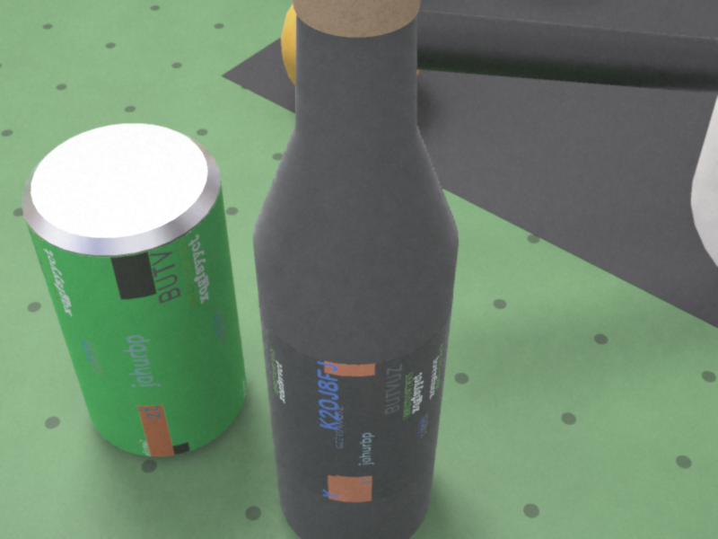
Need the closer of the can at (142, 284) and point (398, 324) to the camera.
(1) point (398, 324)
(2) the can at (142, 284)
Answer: 1
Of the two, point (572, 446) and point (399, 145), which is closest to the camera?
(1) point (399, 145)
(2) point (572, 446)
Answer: 1
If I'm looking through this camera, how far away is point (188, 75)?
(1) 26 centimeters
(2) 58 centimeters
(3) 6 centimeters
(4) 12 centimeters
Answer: 2
